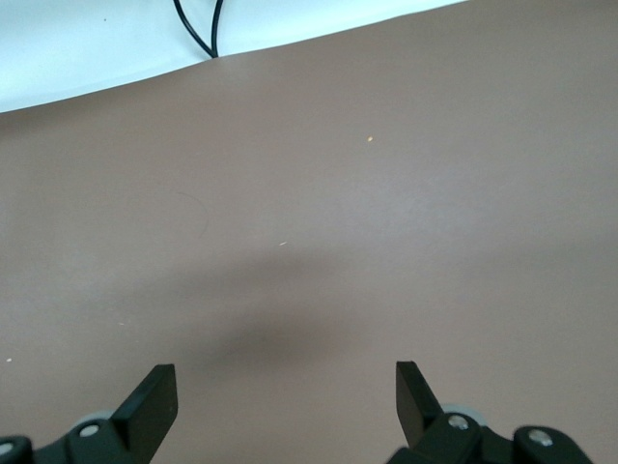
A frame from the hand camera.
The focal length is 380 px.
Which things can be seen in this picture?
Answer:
A brownish surface with small specks, two gripper fingers, a thin black looped cable and a pale background.
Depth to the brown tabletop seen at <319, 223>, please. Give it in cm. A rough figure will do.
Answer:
Its depth is about 41 cm.
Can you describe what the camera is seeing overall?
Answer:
The view is mostly a plain, brownish-grey surface with a few tiny specks and a soft shadow on it. Two dark gripper fingers reach in from the bottom corners. Beyond the surface's curved-looking edge at the top is a pale, bluish-white area.
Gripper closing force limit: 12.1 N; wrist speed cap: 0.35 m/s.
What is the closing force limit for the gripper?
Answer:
12.1 N
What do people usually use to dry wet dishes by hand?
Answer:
A dish towel
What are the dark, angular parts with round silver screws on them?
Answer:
They are the fingers of the gripper.
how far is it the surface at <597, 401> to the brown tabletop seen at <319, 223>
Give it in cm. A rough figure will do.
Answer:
Close to 35 cm.
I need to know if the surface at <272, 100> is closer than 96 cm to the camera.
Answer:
Yes.
